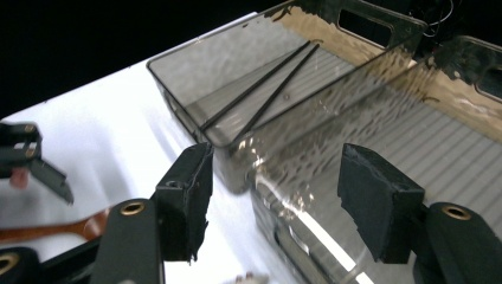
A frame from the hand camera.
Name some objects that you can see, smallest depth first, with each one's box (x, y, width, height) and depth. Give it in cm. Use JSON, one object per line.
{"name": "brown wooden spoon", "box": [0, 208, 110, 36], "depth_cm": 22.7}
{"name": "clear plastic bin", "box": [251, 37, 251, 246], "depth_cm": 27.4}
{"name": "black chopstick", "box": [200, 41, 110, 90], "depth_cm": 31.4}
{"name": "black chopstick", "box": [234, 44, 86, 97], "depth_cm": 32.9}
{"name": "clear plastic bin", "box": [148, 0, 277, 192], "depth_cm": 34.6}

